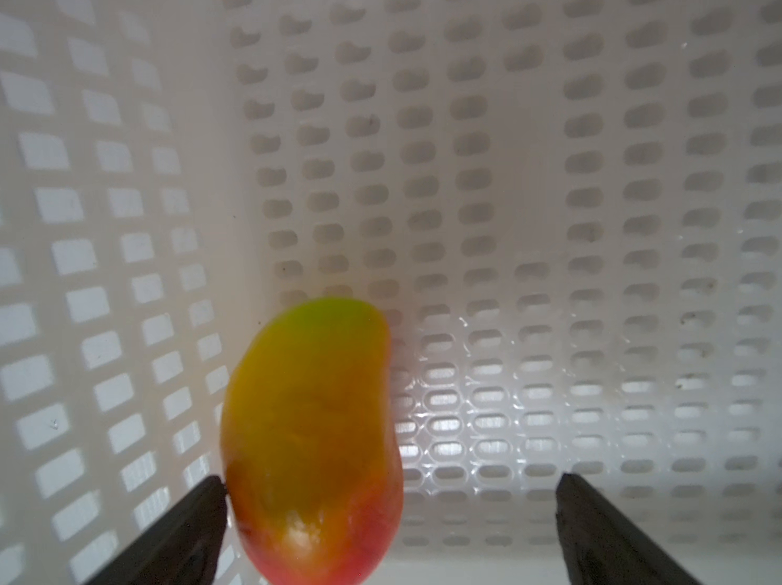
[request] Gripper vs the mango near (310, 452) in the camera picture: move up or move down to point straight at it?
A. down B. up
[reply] B
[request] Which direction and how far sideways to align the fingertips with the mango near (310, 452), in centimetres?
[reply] 2 cm to the left
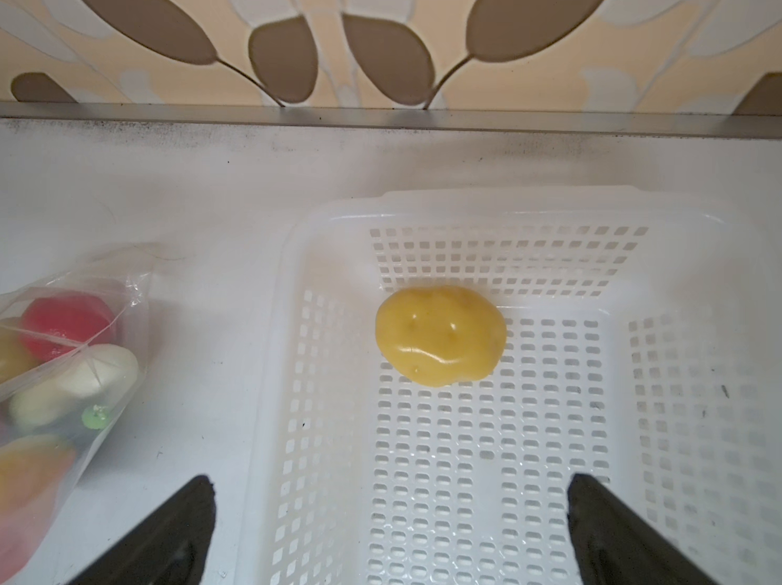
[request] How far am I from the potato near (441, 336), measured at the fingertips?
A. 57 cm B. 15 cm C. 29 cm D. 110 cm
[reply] B
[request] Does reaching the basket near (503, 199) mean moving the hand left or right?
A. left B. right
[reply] B
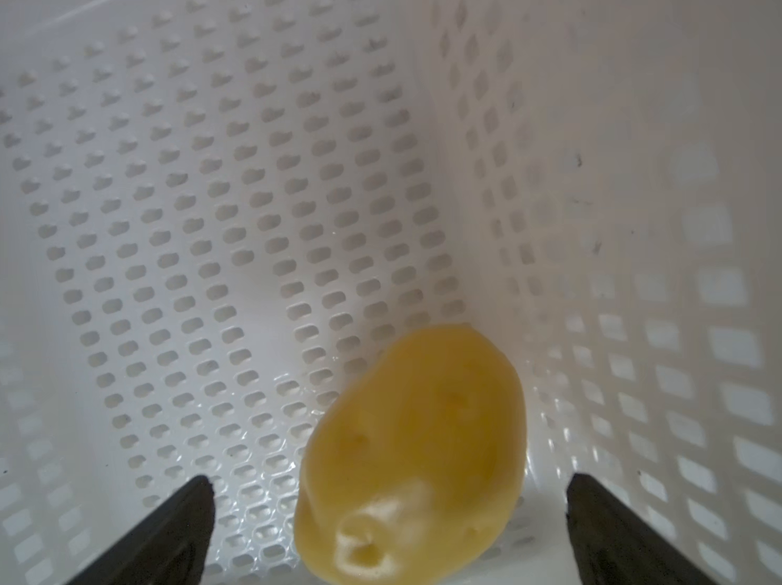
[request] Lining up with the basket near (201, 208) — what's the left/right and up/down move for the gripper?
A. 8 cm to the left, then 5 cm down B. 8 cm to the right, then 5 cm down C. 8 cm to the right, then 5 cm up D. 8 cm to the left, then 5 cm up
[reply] D
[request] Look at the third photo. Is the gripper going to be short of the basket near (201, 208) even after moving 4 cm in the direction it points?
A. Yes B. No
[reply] A
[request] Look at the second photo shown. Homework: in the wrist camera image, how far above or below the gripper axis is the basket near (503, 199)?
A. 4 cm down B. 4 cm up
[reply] B
